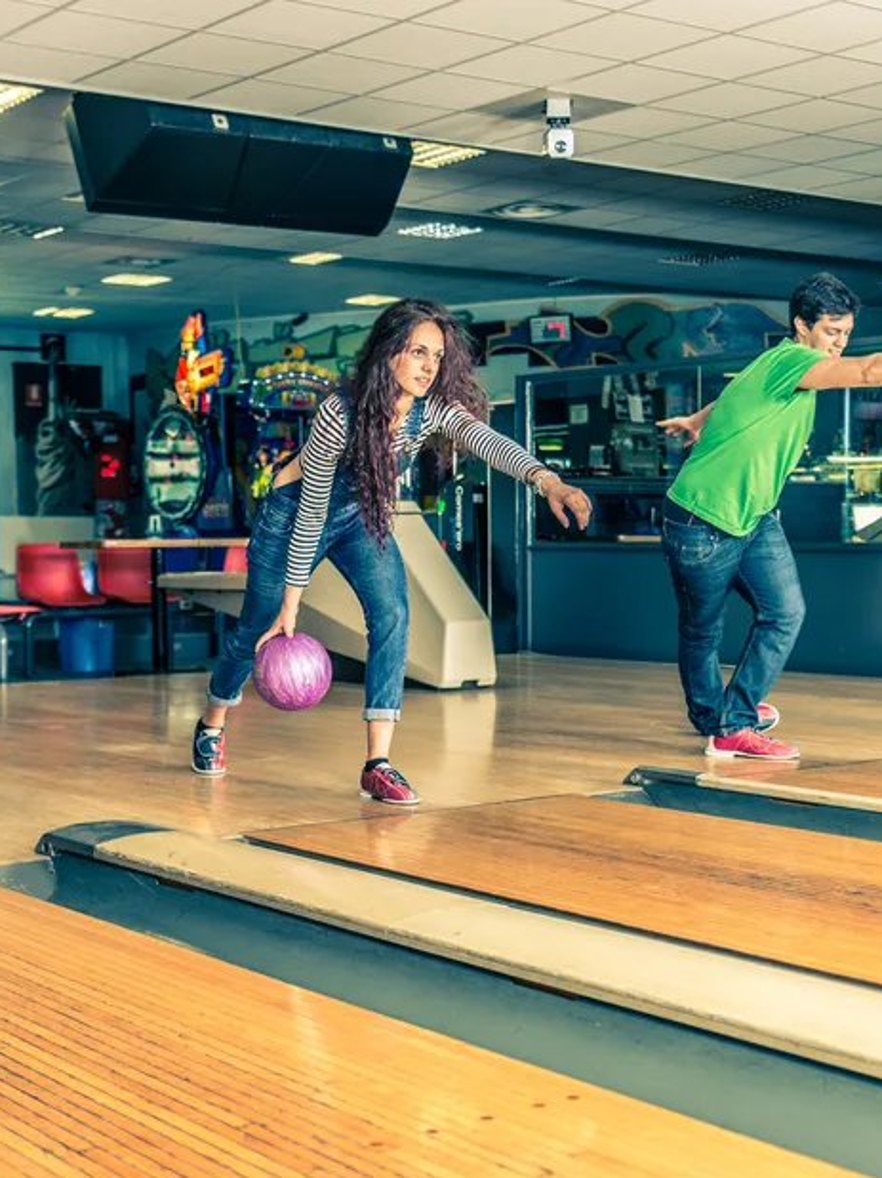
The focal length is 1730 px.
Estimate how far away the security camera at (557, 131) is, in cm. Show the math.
Opposite edges: (559, 96), (559, 159)
Actual span ≈ 34.8 cm
Span in pixels = 159 − 96 = 63 px
Depth = focal length × actual span ÷ span in pixels = 1730 × 34.8 ÷ 63 = 955.6 cm
